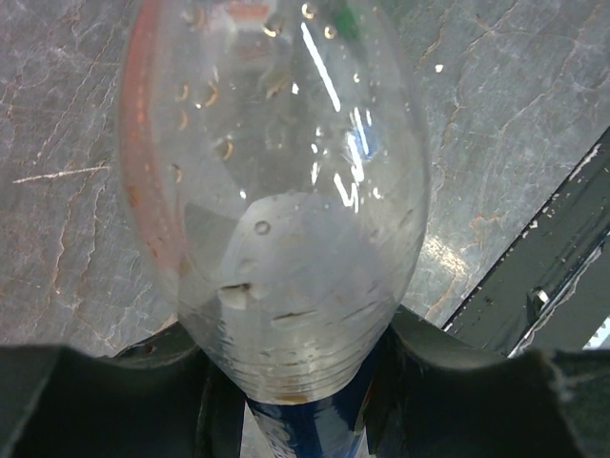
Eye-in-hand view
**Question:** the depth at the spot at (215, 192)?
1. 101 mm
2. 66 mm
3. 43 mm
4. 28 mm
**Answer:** 2

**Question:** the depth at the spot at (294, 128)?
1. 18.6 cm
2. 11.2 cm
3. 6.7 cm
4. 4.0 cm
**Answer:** 3

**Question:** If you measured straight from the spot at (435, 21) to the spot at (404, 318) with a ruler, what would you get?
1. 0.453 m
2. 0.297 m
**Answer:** 2

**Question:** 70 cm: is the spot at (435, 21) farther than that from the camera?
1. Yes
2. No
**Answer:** 2

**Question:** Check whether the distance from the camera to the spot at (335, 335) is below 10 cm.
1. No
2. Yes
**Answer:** 2

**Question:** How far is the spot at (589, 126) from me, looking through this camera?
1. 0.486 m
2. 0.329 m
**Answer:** 2

